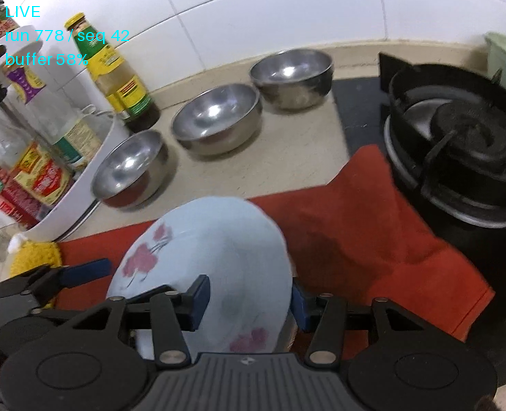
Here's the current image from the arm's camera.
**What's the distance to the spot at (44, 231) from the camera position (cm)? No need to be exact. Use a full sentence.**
The spot at (44, 231) has a depth from the camera of 30 centimetres.

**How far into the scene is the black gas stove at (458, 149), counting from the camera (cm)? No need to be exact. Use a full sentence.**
The black gas stove at (458, 149) has a depth from the camera of 16 centimetres.

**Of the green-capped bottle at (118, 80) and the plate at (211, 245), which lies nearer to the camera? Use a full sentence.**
Looking at the green-capped bottle at (118, 80) and the plate at (211, 245), the camera sits closer to the plate.

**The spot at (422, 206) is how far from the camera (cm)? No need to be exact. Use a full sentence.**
The spot at (422, 206) lies at roughly 19 centimetres from the camera.

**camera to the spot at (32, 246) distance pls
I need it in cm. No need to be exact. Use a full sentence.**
The distance between the lens and the spot at (32, 246) is 33 centimetres.

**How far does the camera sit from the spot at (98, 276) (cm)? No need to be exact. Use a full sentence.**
The camera sees the spot at (98, 276) at a depth of 20 centimetres.

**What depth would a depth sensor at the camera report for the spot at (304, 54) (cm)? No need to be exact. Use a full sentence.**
The scene depth at the spot at (304, 54) is 32 centimetres.

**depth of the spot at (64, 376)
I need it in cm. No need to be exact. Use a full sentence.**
The distance from the camera to the spot at (64, 376) is 4 centimetres.

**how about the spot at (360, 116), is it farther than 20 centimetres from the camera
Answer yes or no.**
Yes

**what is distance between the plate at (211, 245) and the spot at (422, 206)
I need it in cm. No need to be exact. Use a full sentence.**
Between the plate at (211, 245) and the spot at (422, 206), the distance is 18 centimetres.

